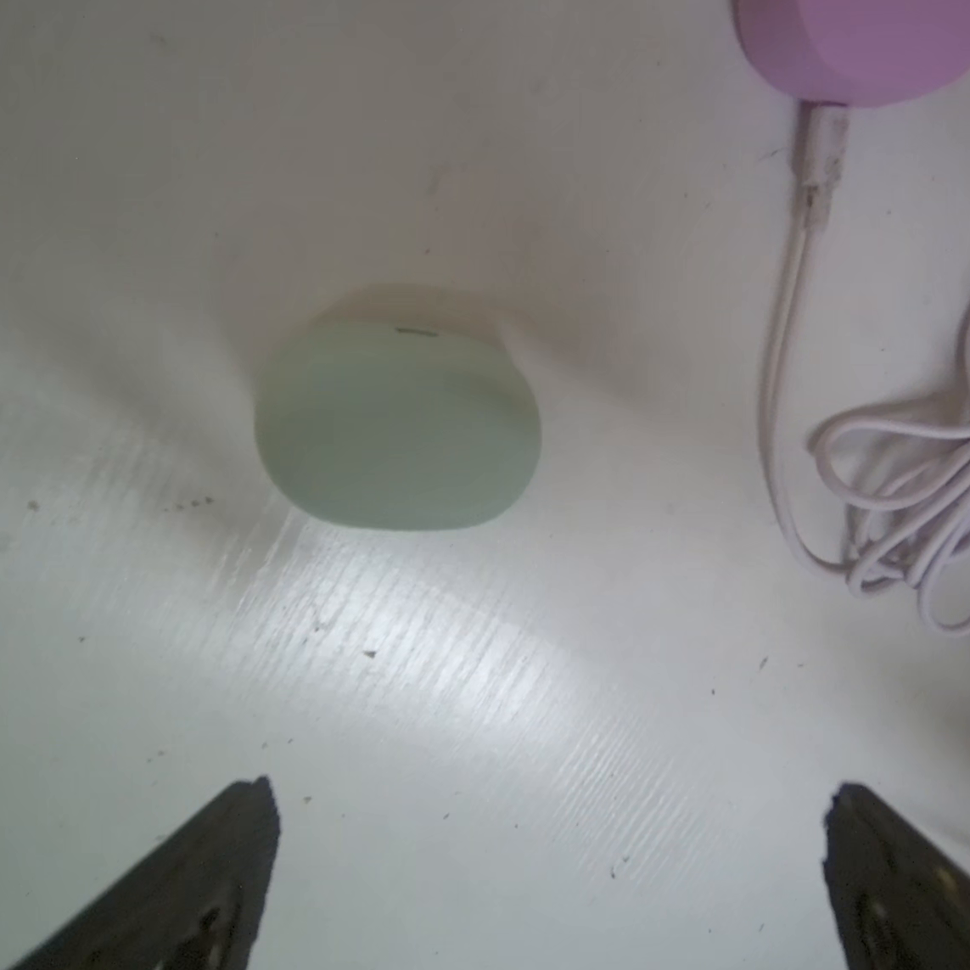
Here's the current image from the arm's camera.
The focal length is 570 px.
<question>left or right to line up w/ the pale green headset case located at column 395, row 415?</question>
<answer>left</answer>
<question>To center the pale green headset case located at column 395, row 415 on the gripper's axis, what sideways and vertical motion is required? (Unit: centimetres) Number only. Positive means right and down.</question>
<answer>(-3.0, -5.0)</answer>
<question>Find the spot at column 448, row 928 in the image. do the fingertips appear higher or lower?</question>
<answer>higher</answer>
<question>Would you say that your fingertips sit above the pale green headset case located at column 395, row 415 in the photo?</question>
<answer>no</answer>
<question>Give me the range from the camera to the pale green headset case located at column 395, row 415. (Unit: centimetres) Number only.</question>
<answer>11.0</answer>
